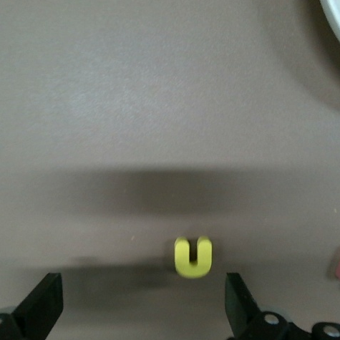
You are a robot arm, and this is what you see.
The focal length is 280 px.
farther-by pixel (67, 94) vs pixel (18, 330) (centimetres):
7.1
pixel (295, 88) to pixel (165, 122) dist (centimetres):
8.4
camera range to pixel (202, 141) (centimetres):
17.6
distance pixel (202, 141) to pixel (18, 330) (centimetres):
13.2
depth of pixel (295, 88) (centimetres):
17.6
